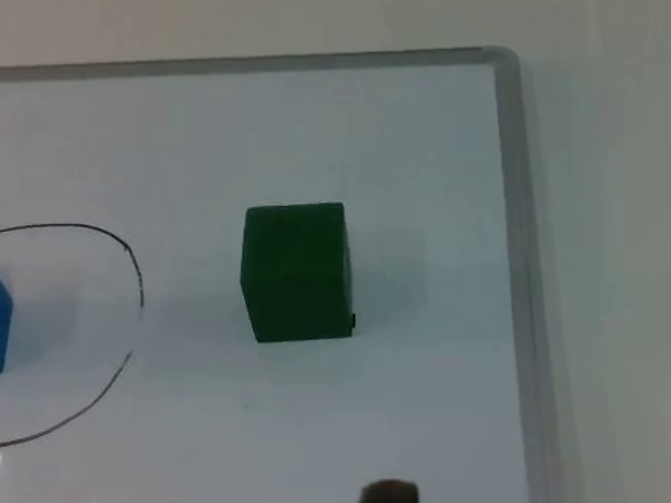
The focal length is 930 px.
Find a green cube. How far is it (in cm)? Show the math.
Position in the image: (295, 244)
Opposite edges: (291, 206), (299, 339)
Apparent size = sqrt((299 - 291)^2 + (339 - 206)^2) = 133 px
Actual size ≈ 6.6 cm
Distance = focal length * actual size / apparent size = 930 * 6.6 / 133 = 46.2 cm
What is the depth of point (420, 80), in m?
0.594
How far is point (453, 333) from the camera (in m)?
0.466
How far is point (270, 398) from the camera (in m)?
0.447
